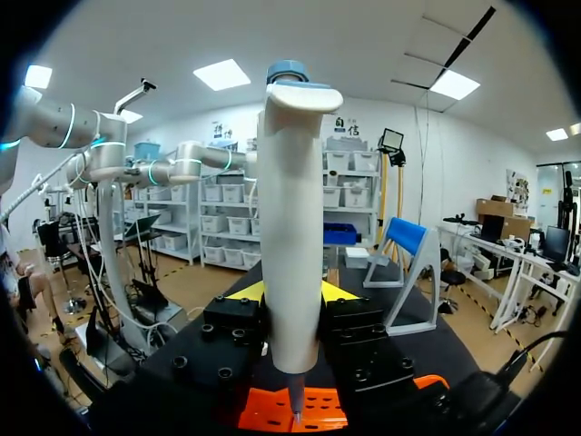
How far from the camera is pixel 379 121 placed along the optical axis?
2446 millimetres

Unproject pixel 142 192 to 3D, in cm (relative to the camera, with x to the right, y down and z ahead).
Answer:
(-288.9, -39.3, 277.2)

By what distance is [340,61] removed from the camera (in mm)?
1633

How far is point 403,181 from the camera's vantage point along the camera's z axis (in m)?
2.438

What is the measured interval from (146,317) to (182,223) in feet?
8.210

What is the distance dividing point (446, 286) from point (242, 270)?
284.1cm

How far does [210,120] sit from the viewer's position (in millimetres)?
2917

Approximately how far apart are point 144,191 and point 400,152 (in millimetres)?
4087

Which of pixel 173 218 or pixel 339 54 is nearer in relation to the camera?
pixel 339 54

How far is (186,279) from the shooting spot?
6.837ft

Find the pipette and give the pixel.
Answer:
[290, 219]

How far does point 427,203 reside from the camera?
2.410 metres

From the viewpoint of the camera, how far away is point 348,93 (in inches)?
93.00

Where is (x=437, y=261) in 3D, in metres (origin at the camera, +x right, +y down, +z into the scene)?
(0.317, 0.107, 0.329)

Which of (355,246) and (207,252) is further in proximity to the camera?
(207,252)

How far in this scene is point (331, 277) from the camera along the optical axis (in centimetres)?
53.3

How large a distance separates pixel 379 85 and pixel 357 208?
1.744 meters

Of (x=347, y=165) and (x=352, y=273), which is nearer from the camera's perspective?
(x=352, y=273)
